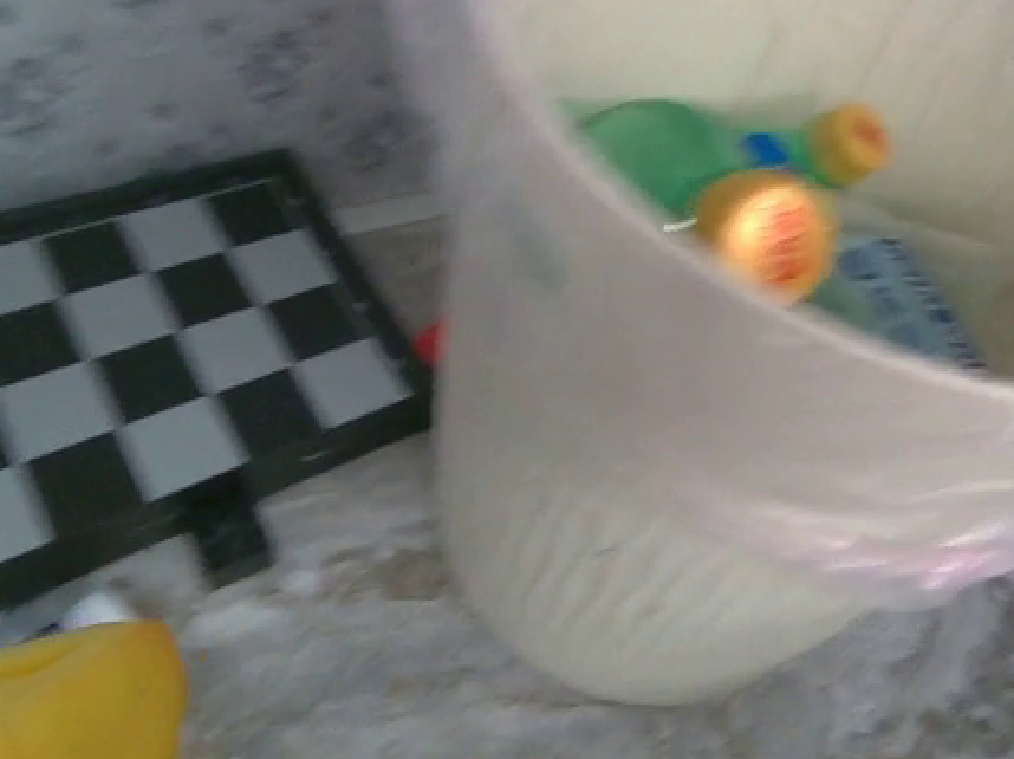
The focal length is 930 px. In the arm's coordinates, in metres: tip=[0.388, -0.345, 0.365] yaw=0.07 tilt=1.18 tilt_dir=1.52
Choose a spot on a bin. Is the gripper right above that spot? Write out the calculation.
Bin: pixel (693, 474)
Going straight down, the gripper lands: below the picture
Gap right in the picture: about 0.045 m
Gap up in the picture: about 0.094 m
Picture right, in the arm's axes = (cos(yaw), sin(yaw)) = (cos(0.07), sin(0.07)) = (0.998, 0.070)
Picture up, in the arm's axes = (-sin(yaw), cos(yaw)) = (-0.070, 0.998)
Move = gap right * picture right + gap up * picture up = 0.045 * (0.998, 0.070) + 0.094 * (-0.070, 0.998) = (0.038, 0.097) m
New position = tip + move = (0.388, -0.345) + (0.038, 0.097) = (0.426, -0.248) m
Distance to move = sqrt(0.038^2 + 0.097^2) = 0.104 m
Lined up (within 0.02 m)? 0.104 >= 0.02, so no
